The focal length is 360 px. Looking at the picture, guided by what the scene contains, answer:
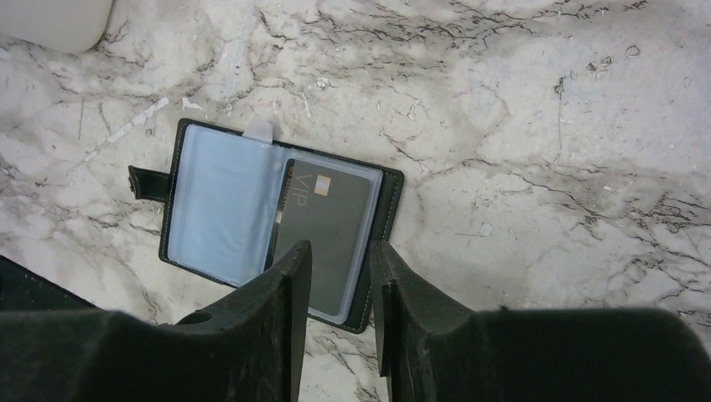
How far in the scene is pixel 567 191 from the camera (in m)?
0.19

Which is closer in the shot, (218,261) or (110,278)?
(218,261)

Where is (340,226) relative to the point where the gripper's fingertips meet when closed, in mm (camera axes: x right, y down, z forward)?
(-3, -5, 65)

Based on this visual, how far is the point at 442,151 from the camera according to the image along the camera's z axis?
0.678 ft

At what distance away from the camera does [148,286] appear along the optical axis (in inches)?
10.62

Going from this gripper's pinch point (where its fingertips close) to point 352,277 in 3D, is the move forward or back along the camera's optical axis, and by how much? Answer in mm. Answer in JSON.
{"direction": "forward", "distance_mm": 66}

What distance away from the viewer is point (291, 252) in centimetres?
13.0

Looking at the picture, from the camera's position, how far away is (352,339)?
0.23 metres

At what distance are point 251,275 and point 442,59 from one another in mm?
175

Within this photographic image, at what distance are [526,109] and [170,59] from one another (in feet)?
0.76

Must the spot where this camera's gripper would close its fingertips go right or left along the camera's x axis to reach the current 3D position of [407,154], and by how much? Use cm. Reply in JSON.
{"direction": "right", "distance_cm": 3.6}

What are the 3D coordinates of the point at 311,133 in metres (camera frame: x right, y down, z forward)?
(-0.029, -0.044, 0.227)

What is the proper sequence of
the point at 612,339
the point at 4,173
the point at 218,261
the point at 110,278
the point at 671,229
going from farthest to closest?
the point at 4,173
the point at 110,278
the point at 218,261
the point at 671,229
the point at 612,339

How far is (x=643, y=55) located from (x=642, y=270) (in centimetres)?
10.8

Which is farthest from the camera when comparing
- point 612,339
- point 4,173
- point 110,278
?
point 4,173

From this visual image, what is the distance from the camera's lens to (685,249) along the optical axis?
0.18 m

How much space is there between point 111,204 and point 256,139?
0.455 feet

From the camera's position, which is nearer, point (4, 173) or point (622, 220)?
point (622, 220)

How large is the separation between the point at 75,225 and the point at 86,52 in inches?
5.27

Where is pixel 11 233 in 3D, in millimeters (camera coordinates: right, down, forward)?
(-294, 25, 305)

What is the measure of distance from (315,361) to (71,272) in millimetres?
215

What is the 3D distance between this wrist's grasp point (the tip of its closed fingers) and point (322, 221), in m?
0.07

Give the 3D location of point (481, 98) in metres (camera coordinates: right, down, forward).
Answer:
(0.068, -0.058, 0.199)

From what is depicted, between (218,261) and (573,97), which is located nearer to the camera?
(573,97)

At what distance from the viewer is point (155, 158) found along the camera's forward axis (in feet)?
0.85

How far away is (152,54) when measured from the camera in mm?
254

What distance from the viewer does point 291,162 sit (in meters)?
0.22
